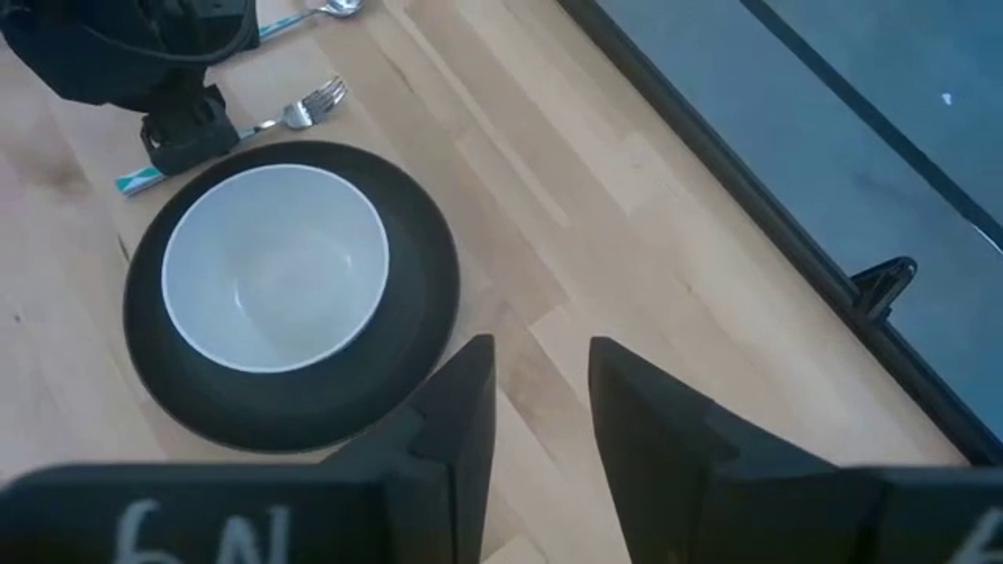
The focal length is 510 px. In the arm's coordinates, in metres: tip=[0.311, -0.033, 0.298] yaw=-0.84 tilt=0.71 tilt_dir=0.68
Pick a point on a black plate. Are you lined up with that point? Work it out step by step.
Black plate: at (287, 412)
Where the gripper would land if lowered vertically: (496, 437)
Gap right in the image ≈ -0.149 m
Gap up in the image ≈ 0.012 m
Image right, in the arm's axes = (cos(yaw), sin(yaw)) = (cos(-0.84), sin(-0.84)) = (0.667, -0.745)
Image up, in the arm's axes = (-sin(yaw), cos(yaw)) = (0.745, 0.667)
Move = gap right · image right + gap up · image up = -0.149 · (0.667, -0.745) + 0.012 · (0.745, 0.667) = (-0.090, 0.119) m
New position = tip + move = (0.311, -0.033) + (-0.090, 0.119) = (0.221, 0.086) m
Length of the move = √((-0.090)² + 0.119²) = 0.149 m
Lined up (within 0.02 m)? 0.149 ≥ 0.02, so no
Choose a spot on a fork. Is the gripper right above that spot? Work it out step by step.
Fork: at (307, 110)
Where the gripper would land if lowered vertically: (496, 437)
Gap right in the image ≈ -0.180 m
Gap up in the image ≈ 0.290 m
Image right, in the arm's axes = (cos(yaw), sin(yaw)) = (cos(-0.84), sin(-0.84)) = (0.667, -0.745)
Image up, in the arm's axes = (-sin(yaw), cos(yaw)) = (0.745, 0.667)
Move = gap right · image right + gap up · image up = -0.180 · (0.667, -0.745) + 0.290 · (0.745, 0.667) = (0.096, 0.328) m
New position = tip + move = (0.311, -0.033) + (0.096, 0.328) = (0.407, 0.295) m
Length of the move = √(0.096² + 0.328²) = 0.342 m
Lined up (within 0.02 m)? 0.342 ≥ 0.02, so no
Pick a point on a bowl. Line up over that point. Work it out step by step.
Bowl: at (276, 257)
Where the gripper would land if lowered vertically: (496, 437)
Gap right in the image ≈ -0.177 m
Gap up in the image ≈ 0.133 m
Image right, in the arm's axes = (cos(yaw), sin(yaw)) = (cos(-0.84), sin(-0.84)) = (0.667, -0.745)
Image up, in the arm's axes = (-sin(yaw), cos(yaw)) = (0.745, 0.667)
Move = gap right · image right + gap up · image up = -0.177 · (0.667, -0.745) + 0.133 · (0.745, 0.667) = (-0.019, 0.221) m
New position = tip + move = (0.311, -0.033) + (-0.019, 0.221) = (0.292, 0.188) m
Length of the move = √((-0.019)² + 0.221²) = 0.222 m
Already lined up (within 0.02 m)? 0.222 ≥ 0.02, so no
